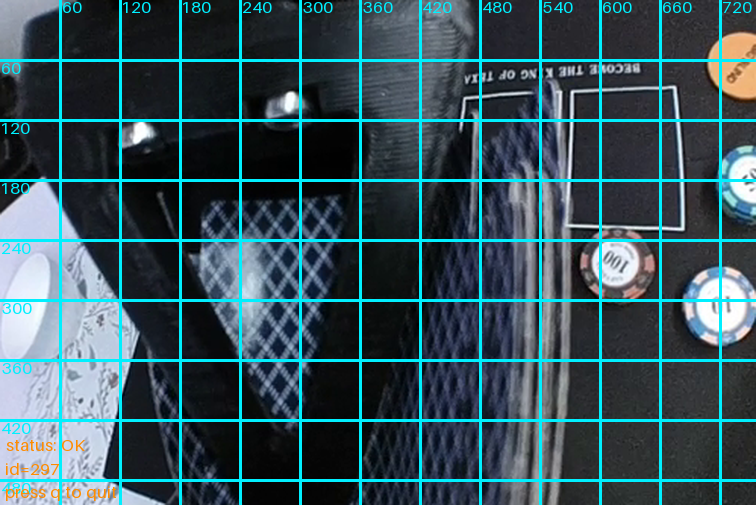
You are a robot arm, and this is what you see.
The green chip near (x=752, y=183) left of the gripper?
No
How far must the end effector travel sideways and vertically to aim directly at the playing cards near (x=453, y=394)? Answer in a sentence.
Aligning the claw with the playing cards near (x=453, y=394) in the gripper's frame takes 1.6 cm right and 4.2 cm up.
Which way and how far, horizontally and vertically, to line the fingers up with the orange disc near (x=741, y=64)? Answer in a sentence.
Relative to where the gripper currently aims, the orange disc near (x=741, y=64) lies 25.3 cm right and 8.1 cm up.
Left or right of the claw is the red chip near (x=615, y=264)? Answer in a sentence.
Relative to the gripper, the red chip near (x=615, y=264) is on the right.
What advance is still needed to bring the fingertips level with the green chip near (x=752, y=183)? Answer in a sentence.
Looking down the gripper's axis, the fingertips are behind the green chip near (x=752, y=183) by 13.6 cm.
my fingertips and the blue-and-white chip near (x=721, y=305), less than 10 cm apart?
No
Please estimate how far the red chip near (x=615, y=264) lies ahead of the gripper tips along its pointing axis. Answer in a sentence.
Measured along the approach axis, the fingertips are short of the red chip near (x=615, y=264) by 15.1 cm.
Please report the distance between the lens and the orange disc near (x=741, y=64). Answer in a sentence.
Seen from the camera, the orange disc near (x=741, y=64) lies at a depth of 23.5 cm.
